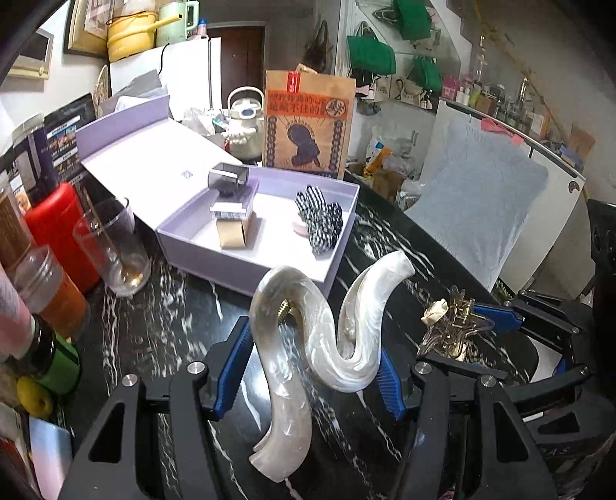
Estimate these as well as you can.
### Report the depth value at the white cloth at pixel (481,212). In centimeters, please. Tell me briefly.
Roughly 65.0 centimetres.

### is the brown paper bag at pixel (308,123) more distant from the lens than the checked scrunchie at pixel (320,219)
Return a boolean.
true

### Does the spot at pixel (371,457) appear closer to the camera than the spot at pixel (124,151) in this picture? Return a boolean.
true

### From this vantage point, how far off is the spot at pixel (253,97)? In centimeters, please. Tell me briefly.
About 49.1 centimetres from the camera.

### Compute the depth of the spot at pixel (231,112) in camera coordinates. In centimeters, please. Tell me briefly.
48.6 centimetres.

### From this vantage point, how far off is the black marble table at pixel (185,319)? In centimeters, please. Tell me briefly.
Its depth is about 23.6 centimetres.

